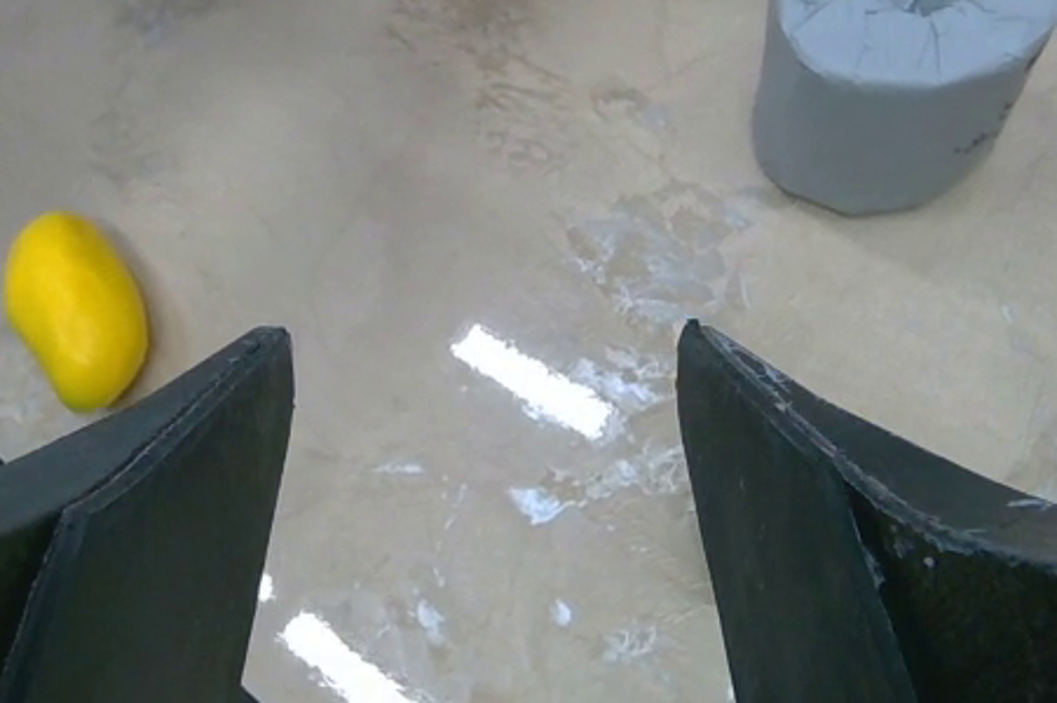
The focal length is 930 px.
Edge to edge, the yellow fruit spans 6.4 cm.
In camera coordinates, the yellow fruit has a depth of 46.8 cm.
